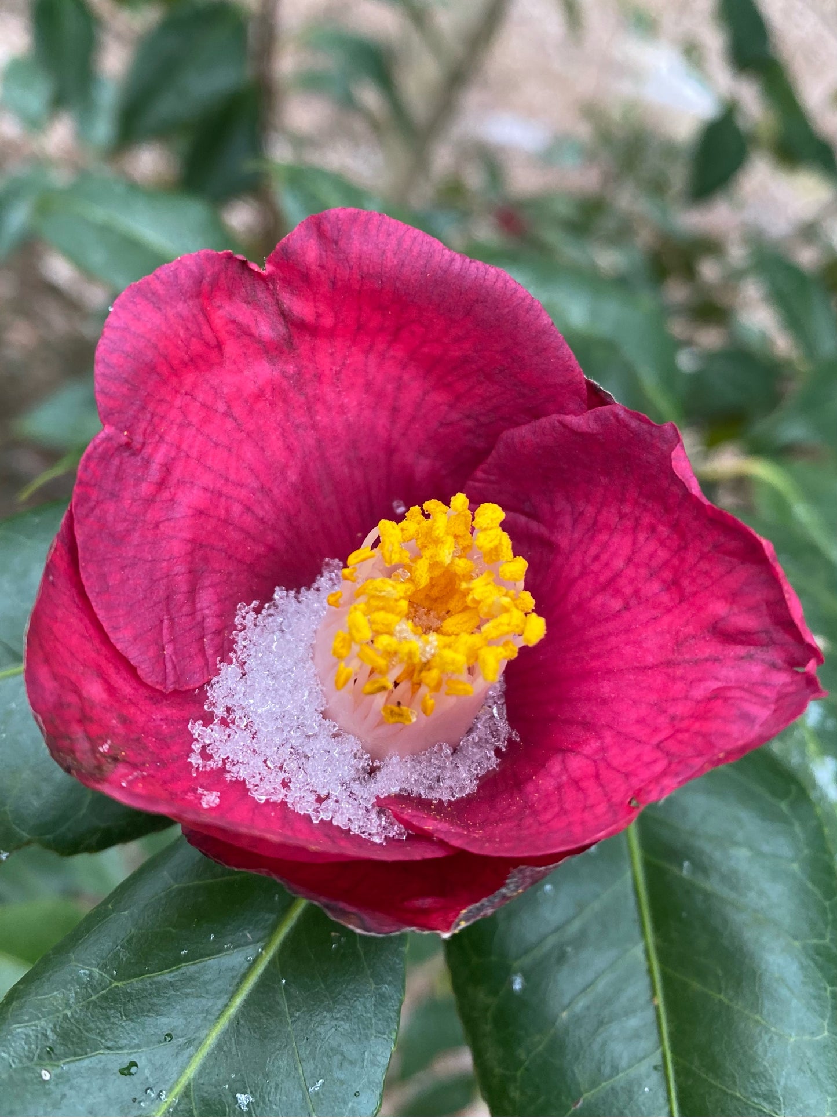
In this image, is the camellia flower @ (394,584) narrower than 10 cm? yep
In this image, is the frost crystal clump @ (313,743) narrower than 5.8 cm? yep
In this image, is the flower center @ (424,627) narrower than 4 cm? yep
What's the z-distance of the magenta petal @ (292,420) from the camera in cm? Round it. 14 cm
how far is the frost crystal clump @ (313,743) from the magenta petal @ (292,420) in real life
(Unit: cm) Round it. 3 cm
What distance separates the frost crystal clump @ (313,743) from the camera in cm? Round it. 14 cm
